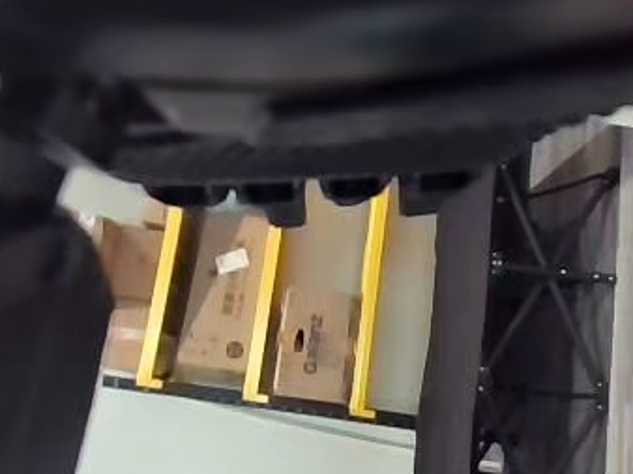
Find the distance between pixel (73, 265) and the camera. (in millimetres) 70 mm.
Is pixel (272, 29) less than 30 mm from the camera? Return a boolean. false
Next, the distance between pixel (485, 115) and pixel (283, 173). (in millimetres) Approximately 27 mm.
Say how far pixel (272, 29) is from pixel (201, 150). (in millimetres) I'd say 23 mm.
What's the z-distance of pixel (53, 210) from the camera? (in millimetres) It's about 68 mm away.
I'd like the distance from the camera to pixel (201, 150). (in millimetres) 71 mm or so.
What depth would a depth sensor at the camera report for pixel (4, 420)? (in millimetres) I'd say 62 mm.
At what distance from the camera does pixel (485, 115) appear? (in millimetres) I'd estimate 65 mm.
